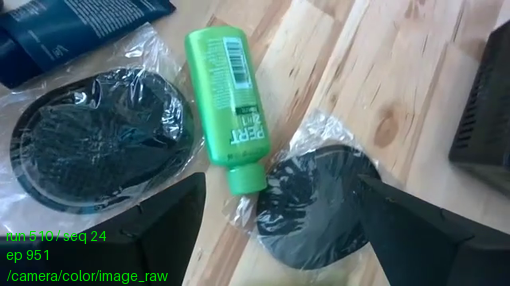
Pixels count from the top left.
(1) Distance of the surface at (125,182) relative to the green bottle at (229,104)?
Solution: 7.3 cm
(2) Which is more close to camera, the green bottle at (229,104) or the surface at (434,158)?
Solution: the green bottle at (229,104)
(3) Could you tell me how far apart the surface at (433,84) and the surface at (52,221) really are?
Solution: 28.2 cm
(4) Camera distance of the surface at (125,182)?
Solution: 14.4 cm
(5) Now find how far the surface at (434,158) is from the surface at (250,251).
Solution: 16.3 cm
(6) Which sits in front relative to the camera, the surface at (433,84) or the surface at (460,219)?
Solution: the surface at (460,219)
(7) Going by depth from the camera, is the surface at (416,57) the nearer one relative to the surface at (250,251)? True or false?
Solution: false
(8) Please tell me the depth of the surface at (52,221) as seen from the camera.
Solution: 13.7 cm
